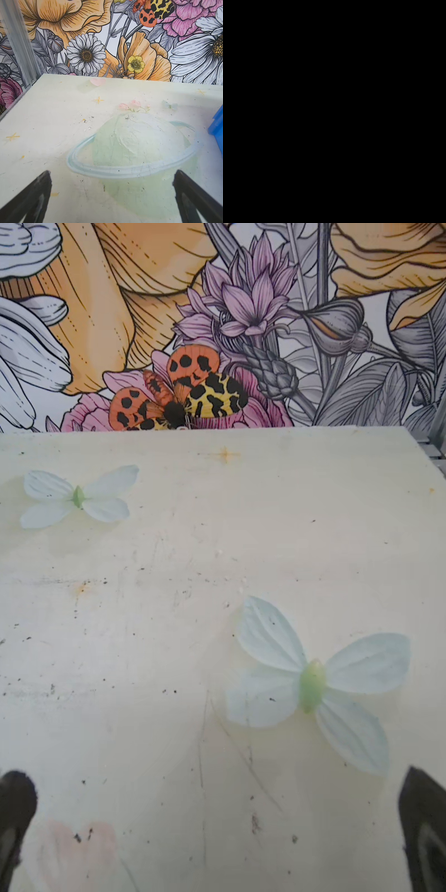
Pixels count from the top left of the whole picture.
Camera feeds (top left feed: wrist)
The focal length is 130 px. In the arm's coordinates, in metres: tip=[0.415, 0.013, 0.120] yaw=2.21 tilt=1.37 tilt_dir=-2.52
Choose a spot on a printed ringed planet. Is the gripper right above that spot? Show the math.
Printed ringed planet: at (132, 147)
Going straight down, the gripper lands at: (107, 220)
Gap right in the picture ≈ 0.045 m
Gap up in the picture ≈ 0.104 m
Picture right, in the arm's axes = (cos(yaw), sin(yaw)) = (cos(2.21), sin(2.21)) = (-0.597, 0.803)
Picture up, in the arm's axes = (-sin(yaw), cos(yaw)) = (-0.803, -0.597)
Move = gap right × picture right + gap up × picture up = 0.045 × (-0.597, 0.803) + 0.104 × (-0.803, -0.597) = (-0.110, -0.026) m
Target = tip + move = (0.415, 0.013) + (-0.110, -0.026) = (0.305, -0.013) m
Length of the move = √((-0.110)² + (-0.026)²) = 0.113 m
Lined up (within 0.02 m)? 0.113 ≥ 0.02, so no
